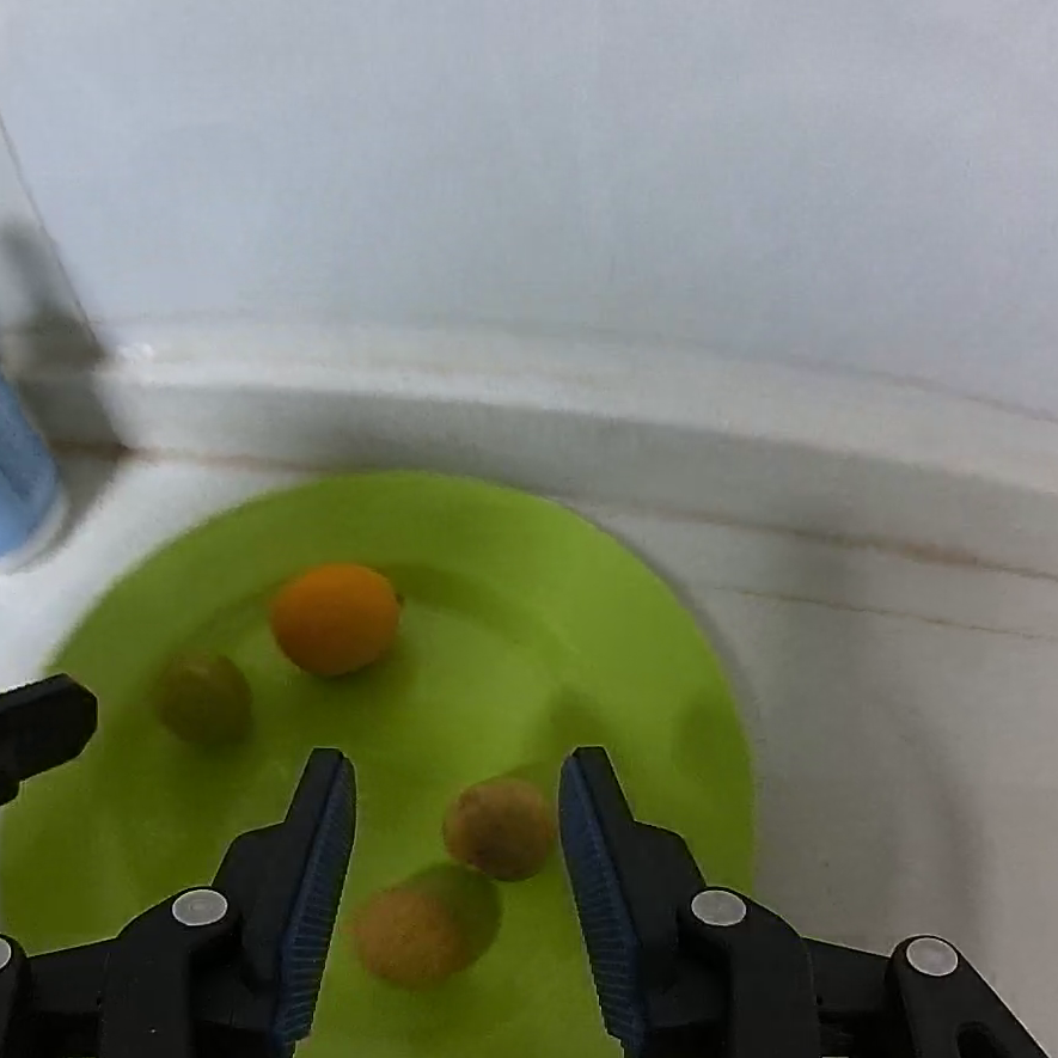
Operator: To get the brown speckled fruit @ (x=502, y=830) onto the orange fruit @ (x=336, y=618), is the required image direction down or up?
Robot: up
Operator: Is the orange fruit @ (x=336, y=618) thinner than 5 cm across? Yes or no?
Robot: yes
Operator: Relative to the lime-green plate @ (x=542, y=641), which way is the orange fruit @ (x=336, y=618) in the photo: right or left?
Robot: left
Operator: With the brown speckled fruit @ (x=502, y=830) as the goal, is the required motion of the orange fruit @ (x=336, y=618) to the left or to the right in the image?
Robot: right
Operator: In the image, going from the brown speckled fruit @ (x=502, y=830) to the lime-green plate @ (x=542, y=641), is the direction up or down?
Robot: up
